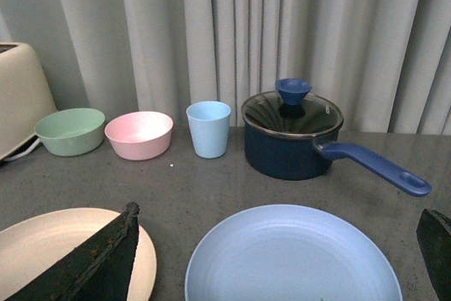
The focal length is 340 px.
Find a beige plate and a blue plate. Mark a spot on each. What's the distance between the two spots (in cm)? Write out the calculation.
Beige plate: pixel (25, 249), depth: about 40.4 cm
Blue plate: pixel (293, 285), depth: about 37.6 cm
Gap across the image: about 31.9 cm
Depth gap = 40.4 - 37.6 = 2.8 cm
Total distance = sqrt(gap across the image^2 + depth gap^2) = sqrt(31.9^2 + 2.8^2) = 32.0 cm
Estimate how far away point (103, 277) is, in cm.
7.9
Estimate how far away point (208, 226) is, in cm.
46.2
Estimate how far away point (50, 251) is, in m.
0.405
